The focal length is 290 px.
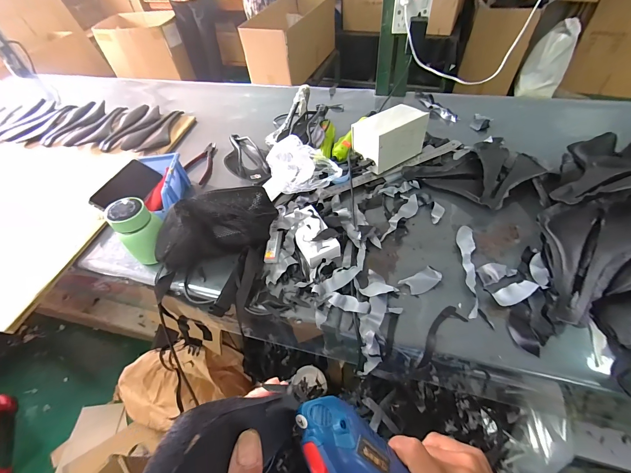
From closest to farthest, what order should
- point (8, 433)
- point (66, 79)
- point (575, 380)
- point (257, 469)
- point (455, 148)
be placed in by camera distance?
1. point (257, 469)
2. point (575, 380)
3. point (455, 148)
4. point (8, 433)
5. point (66, 79)

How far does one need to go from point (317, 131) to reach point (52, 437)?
1679 millimetres

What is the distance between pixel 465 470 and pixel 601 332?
37.6 centimetres

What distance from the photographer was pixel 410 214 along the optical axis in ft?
1.946

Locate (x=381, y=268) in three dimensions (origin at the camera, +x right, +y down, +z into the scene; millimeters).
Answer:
(121, 59, 524)

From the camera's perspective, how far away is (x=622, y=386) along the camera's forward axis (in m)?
0.377

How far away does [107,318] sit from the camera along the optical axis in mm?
1272

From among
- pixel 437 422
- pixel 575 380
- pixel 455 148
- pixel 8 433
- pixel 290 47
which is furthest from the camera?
pixel 290 47

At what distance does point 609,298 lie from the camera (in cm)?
42.4

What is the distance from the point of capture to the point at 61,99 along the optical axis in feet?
5.002

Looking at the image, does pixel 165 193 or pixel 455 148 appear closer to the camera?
pixel 165 193

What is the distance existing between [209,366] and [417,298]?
0.822m

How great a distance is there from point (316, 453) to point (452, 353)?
316mm

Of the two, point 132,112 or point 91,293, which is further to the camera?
point 91,293

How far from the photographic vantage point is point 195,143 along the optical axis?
2.733 ft

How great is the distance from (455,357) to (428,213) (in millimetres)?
284

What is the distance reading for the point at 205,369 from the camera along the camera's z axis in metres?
0.893

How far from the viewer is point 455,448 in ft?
0.808

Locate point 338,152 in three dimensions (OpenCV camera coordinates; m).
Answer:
(0.055, -0.201, 0.681)

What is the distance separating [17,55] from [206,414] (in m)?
1.981

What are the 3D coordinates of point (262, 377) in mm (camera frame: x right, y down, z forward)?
(-189, 508, 1028)

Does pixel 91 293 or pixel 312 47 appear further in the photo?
pixel 312 47

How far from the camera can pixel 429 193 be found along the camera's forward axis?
0.624 m
